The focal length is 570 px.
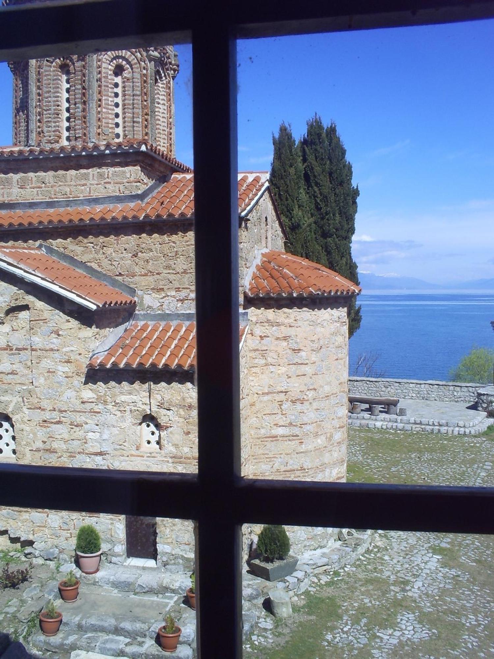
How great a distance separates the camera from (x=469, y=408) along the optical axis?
15.3 metres

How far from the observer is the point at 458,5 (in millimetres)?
703

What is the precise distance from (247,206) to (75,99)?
9.93ft

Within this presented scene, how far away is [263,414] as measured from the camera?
6758mm

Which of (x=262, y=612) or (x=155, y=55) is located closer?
(x=262, y=612)

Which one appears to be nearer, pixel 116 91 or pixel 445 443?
pixel 116 91

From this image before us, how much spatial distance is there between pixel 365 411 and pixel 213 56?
47.1 ft

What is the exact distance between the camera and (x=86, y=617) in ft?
17.1

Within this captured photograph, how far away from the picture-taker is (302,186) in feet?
41.3

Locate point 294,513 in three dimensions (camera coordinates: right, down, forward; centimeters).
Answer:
(6, 22, 70)

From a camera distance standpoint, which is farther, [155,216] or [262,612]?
[155,216]

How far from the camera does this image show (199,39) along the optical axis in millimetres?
748

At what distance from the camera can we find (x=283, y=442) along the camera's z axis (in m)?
6.81

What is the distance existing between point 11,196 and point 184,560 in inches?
209

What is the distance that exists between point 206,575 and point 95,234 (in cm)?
679

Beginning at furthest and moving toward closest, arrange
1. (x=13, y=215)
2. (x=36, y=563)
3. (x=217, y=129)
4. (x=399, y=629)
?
(x=13, y=215), (x=36, y=563), (x=399, y=629), (x=217, y=129)

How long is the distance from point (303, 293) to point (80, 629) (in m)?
4.00

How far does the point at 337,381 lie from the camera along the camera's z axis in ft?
23.5

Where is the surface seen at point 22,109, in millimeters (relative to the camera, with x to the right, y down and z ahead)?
(-3177, -3107, 8094)

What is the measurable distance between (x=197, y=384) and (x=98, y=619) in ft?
17.3

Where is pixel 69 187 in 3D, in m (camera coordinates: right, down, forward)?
(-2.36, -1.88, 7.62)

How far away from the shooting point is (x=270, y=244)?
8.37 metres

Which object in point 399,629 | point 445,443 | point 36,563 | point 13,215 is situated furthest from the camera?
point 445,443
